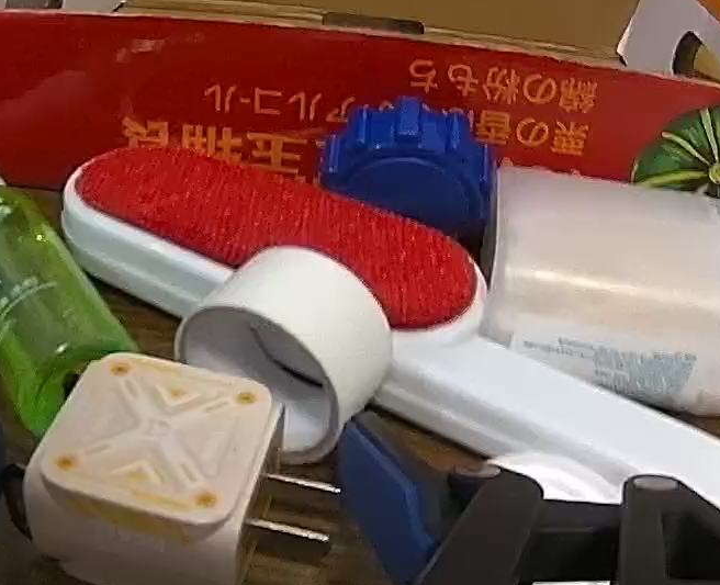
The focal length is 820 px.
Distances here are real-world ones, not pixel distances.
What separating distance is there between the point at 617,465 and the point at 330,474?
67mm

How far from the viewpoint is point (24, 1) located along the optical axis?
1.088ft

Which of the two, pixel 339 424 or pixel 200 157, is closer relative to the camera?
pixel 339 424

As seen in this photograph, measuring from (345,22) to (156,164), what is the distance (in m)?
0.243

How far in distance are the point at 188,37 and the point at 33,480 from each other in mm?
151

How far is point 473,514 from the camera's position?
0.092 m

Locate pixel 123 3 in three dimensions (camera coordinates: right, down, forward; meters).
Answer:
(-0.135, -0.171, 0.446)

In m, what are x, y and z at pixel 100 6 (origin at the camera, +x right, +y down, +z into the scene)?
(-0.138, -0.157, 0.410)

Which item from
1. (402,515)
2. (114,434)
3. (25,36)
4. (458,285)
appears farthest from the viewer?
(25,36)

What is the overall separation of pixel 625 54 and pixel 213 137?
0.951ft

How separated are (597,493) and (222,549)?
0.085 m

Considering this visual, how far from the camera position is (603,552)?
0.316 feet

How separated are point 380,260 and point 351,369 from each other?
0.048 meters

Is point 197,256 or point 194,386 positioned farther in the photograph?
point 197,256

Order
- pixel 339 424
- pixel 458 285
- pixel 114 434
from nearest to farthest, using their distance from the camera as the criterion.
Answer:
pixel 114 434, pixel 339 424, pixel 458 285

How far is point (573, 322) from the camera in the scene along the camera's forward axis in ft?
0.675

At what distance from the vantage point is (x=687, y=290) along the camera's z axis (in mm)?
207

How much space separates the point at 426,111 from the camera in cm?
23.8

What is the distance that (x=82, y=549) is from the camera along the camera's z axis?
147mm

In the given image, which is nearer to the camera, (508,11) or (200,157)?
(200,157)

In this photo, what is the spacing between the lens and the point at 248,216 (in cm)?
22.5

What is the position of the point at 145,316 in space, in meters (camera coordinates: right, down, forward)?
(-0.061, 0.007, 0.230)

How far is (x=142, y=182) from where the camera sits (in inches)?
9.24
